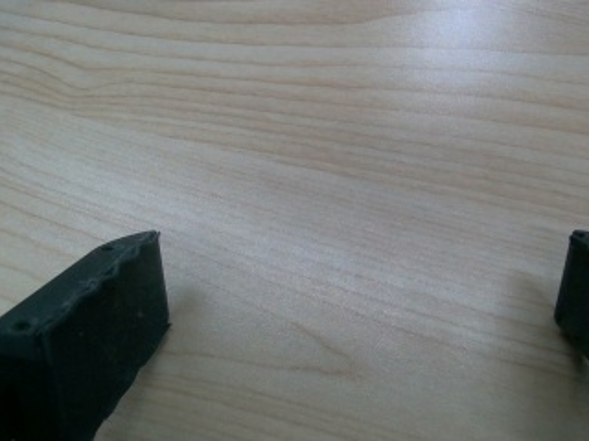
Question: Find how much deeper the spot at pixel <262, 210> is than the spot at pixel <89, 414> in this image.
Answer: 46 millimetres

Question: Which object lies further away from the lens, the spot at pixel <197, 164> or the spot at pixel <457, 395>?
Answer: the spot at pixel <197, 164>

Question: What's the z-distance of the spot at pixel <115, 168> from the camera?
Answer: 120 millimetres

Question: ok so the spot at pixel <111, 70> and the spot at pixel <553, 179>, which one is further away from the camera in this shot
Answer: the spot at pixel <111, 70>

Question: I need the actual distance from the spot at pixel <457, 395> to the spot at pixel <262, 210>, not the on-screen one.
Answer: 66 millimetres

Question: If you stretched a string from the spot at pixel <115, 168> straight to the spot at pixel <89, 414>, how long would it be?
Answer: 75 millimetres

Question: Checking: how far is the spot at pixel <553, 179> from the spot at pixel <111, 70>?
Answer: 143 millimetres

